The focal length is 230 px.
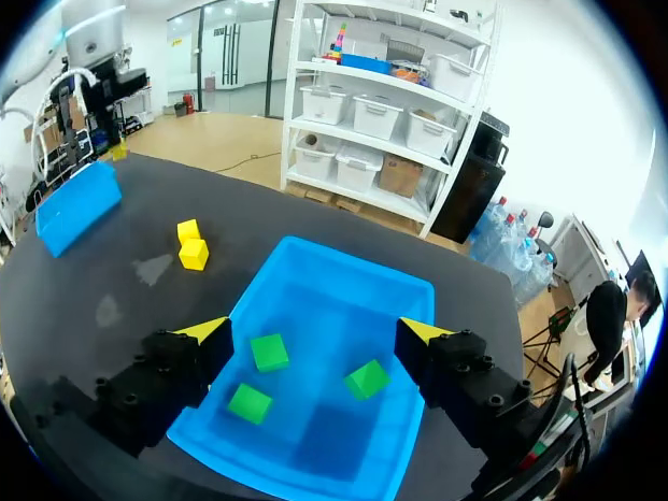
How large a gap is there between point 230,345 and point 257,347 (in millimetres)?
113

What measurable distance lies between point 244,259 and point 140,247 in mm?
189

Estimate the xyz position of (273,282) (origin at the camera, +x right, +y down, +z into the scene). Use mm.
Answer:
(-63, 34, 231)

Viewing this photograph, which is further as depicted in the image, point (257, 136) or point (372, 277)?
point (257, 136)

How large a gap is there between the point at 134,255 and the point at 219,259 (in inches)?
6.14

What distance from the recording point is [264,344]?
205 millimetres

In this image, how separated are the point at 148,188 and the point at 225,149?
194.7cm

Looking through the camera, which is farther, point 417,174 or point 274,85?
point 274,85

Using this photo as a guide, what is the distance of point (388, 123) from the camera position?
1.13m

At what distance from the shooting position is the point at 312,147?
1362mm

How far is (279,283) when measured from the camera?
24.9cm

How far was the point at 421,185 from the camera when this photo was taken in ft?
5.16

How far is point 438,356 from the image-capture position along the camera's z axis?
0.07 m

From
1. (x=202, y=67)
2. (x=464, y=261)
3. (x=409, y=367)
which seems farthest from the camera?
(x=202, y=67)

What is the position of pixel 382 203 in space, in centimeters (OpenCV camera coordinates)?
(32.2, -30.8, 146.7)

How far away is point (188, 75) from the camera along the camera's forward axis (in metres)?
2.21

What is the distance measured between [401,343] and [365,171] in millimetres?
1388

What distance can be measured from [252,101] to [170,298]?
3435mm

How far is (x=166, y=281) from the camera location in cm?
24.5

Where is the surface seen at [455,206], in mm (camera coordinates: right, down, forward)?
(831, -288, 1374)

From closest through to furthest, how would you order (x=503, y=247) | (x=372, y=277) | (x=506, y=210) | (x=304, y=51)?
(x=372, y=277) < (x=503, y=247) < (x=506, y=210) < (x=304, y=51)

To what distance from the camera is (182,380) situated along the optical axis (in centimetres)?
5.3

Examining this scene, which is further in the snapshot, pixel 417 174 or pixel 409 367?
pixel 417 174
